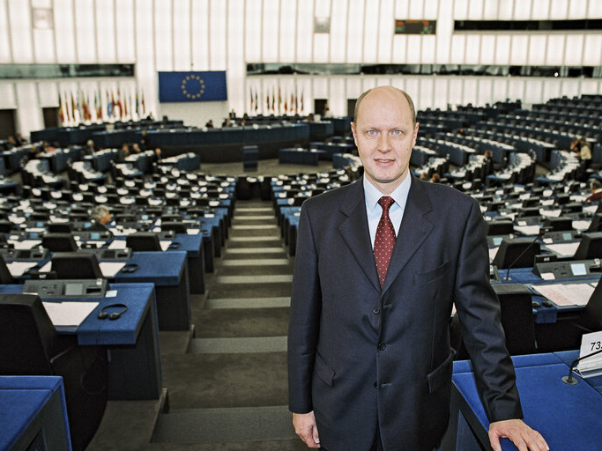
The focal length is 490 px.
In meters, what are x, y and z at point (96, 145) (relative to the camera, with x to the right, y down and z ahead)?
(-9.19, -3.59, 22.30)

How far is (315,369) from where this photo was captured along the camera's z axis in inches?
76.2

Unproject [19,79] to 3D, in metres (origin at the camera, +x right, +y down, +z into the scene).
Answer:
(-13.91, -7.22, 24.60)

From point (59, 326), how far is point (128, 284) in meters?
0.73

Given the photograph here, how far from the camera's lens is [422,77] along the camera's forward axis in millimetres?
32619

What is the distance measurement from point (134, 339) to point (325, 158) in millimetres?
21509

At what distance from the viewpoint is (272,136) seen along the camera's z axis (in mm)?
24207

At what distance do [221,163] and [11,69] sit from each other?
1131 centimetres

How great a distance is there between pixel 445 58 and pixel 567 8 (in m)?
7.32

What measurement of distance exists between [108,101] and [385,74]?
17290 millimetres

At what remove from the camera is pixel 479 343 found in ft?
5.79

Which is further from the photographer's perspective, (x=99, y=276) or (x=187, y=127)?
(x=187, y=127)

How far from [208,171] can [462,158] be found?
10.7 meters

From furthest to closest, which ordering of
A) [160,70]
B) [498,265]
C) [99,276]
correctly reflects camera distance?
[160,70], [498,265], [99,276]

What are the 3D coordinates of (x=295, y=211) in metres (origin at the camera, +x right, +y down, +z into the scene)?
(-0.11, -0.28, 10.24)

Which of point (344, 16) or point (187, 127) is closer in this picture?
point (187, 127)

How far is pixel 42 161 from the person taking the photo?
17727mm

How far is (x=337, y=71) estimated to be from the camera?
32316 millimetres

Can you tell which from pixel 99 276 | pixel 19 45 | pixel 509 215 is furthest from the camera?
pixel 19 45

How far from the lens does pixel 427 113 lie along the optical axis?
28674 millimetres

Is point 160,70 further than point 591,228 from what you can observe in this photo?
Yes

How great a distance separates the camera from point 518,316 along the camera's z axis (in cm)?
325

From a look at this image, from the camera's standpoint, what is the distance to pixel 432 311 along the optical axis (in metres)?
1.77
